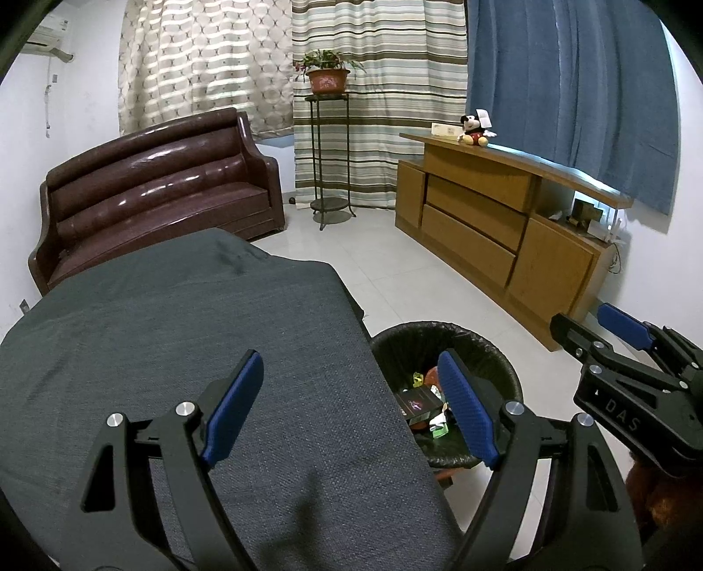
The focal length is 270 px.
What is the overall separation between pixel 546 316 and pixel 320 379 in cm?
104.3

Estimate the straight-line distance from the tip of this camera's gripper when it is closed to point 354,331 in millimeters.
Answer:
135

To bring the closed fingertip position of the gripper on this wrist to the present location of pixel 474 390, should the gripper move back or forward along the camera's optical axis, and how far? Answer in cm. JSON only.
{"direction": "back", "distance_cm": 4.9}

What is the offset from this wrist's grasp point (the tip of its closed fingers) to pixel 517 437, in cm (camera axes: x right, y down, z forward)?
(4.7, 0.9, -7.4)

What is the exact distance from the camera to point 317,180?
2044mm

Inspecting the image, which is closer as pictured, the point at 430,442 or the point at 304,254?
the point at 430,442

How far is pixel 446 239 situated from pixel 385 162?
895 mm

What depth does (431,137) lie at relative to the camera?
1207mm

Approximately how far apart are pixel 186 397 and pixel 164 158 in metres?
2.049

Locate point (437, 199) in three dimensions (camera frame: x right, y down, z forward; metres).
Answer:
(0.460, -0.453, 1.355)

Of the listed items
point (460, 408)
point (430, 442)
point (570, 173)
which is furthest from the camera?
point (570, 173)

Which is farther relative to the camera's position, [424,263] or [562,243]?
[424,263]

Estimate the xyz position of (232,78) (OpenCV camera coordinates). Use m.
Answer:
(-0.956, -1.640, 1.534)

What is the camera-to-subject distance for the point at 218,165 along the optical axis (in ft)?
5.680

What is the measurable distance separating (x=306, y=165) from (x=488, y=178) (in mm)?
1526

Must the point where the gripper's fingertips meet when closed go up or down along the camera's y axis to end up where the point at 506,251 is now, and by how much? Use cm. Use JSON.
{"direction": "up", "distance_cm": 17.5}

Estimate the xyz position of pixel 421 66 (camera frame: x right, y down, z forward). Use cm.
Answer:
(47.6, -150.5, 137.4)

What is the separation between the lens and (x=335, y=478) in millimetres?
148

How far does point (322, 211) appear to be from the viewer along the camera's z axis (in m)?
1.823

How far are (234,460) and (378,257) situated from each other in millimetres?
1429

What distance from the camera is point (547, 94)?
2.833 feet

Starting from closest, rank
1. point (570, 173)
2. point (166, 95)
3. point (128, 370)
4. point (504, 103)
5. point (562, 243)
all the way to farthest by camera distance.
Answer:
point (128, 370), point (562, 243), point (570, 173), point (504, 103), point (166, 95)

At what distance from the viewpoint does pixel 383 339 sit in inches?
15.25

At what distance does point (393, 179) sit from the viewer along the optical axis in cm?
198.0

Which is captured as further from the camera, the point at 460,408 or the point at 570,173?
the point at 570,173

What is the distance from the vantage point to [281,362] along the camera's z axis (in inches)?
9.24

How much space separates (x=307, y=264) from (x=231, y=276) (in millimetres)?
111
